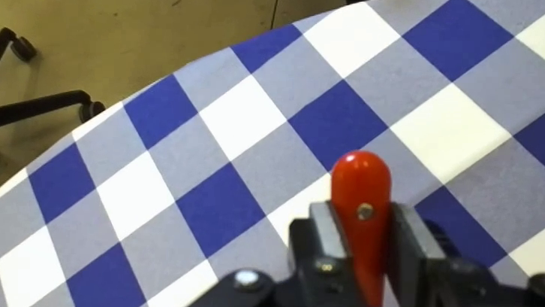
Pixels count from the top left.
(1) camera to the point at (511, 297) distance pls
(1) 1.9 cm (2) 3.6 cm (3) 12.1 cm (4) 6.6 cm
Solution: (3) 12.1 cm
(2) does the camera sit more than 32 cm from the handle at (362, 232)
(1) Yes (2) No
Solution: (2) No
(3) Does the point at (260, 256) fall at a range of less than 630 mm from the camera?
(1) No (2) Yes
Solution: (2) Yes
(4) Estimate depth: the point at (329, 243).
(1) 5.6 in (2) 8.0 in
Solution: (1) 5.6 in
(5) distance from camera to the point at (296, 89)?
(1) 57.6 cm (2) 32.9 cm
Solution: (2) 32.9 cm
